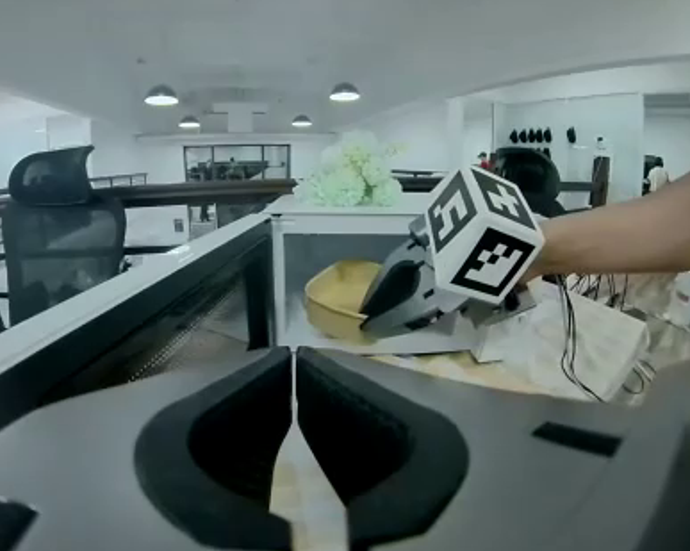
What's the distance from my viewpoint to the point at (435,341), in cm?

Approximately 49.7 cm.

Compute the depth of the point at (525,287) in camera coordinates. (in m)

Somewhere near 0.280 m.

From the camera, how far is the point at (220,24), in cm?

Somewhere near 254.6 cm.

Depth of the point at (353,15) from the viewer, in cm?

It's about 273.5 cm away.

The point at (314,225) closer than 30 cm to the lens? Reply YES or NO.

NO.

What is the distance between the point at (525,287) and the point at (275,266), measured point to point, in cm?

roughly 32.2 cm

